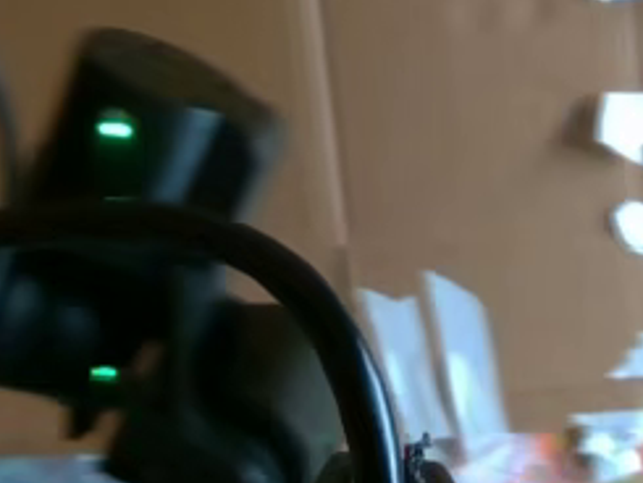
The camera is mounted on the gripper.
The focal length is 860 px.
measured depth of point (528, 450): 0.918 m
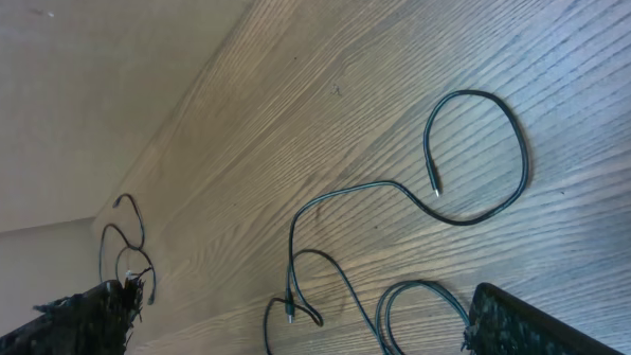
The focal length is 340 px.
measured depth of point (218, 161): 0.572 m
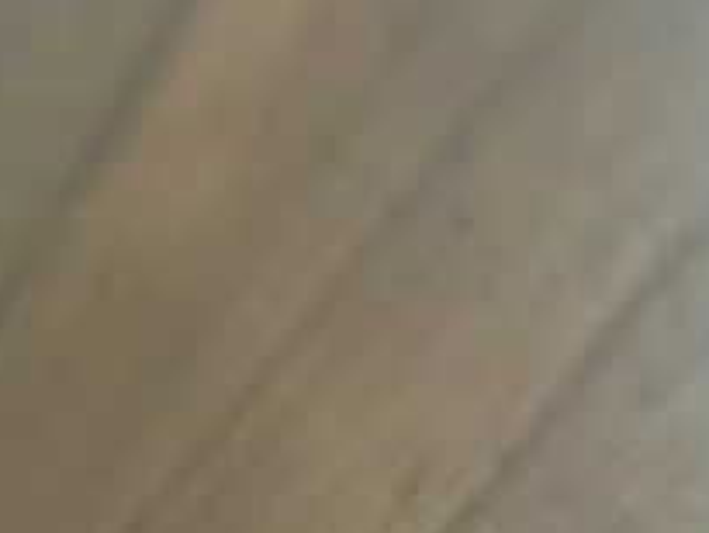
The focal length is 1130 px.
measured depth of point (385, 19): 0.483 m
